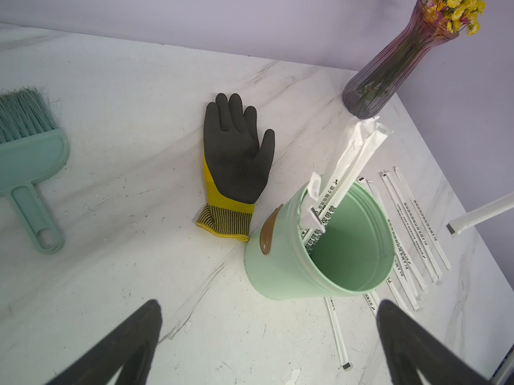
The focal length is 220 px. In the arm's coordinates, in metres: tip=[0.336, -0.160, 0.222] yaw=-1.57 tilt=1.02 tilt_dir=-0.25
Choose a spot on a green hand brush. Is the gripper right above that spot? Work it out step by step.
Green hand brush: at (18, 145)
Spot straight below the gripper: (208, 315)
Gap right in the image ≈ -0.235 m
Gap up in the image ≈ 0.160 m
Image right, in the arm's axes = (cos(yaw), sin(yaw)) = (cos(-1.57), sin(-1.57)) = (0.001, -1.000)
Image up, in the arm's axes = (-sin(yaw), cos(yaw)) = (1.000, 0.001)
Move = gap right × image right + gap up × image up = -0.235 × (0.001, -1.000) + 0.160 × (1.000, 0.001) = (0.160, 0.235) m
New position = tip + move = (0.336, -0.160) + (0.160, 0.235) = (0.496, 0.075) m
Distance to move = √(0.160² + 0.235²) = 0.284 m
Lined up (within 0.02 m)? 0.284 ≥ 0.02, so no
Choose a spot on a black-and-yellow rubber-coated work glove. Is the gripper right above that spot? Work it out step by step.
Black-and-yellow rubber-coated work glove: at (236, 162)
Spot straight below the gripper: (208, 315)
Gap right in the image ≈ 0.014 m
Gap up in the image ≈ 0.197 m
Image right, in the arm's axes = (cos(yaw), sin(yaw)) = (cos(-1.57), sin(-1.57)) = (0.001, -1.000)
Image up, in the arm's axes = (-sin(yaw), cos(yaw)) = (1.000, 0.001)
Move = gap right × image right + gap up × image up = 0.014 × (0.001, -1.000) + 0.197 × (1.000, 0.001) = (0.197, -0.014) m
New position = tip + move = (0.336, -0.160) + (0.197, -0.014) = (0.533, -0.174) m
Distance to move = √(0.197² + (-0.014)²) = 0.197 m
Lined up (within 0.02 m)? 0.197 ≥ 0.02, so no
